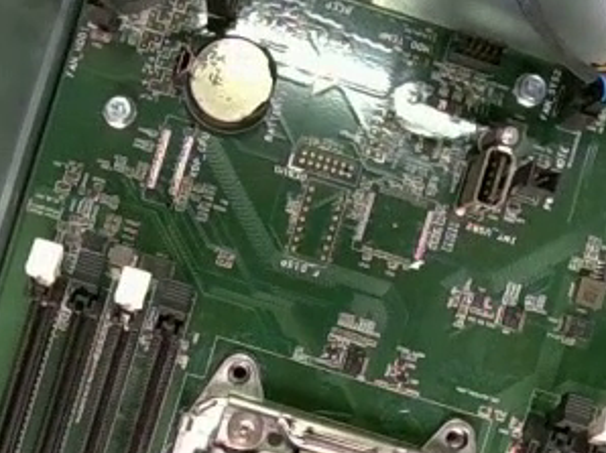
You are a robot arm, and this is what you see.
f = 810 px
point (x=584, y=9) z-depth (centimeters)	23
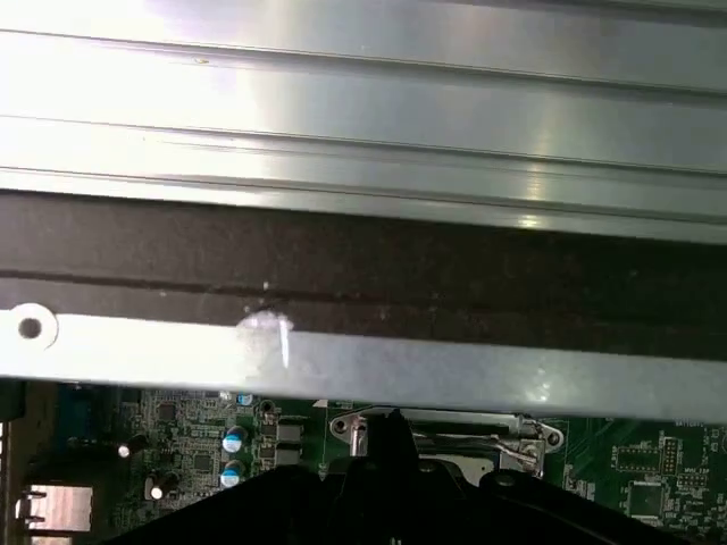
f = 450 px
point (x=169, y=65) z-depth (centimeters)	20
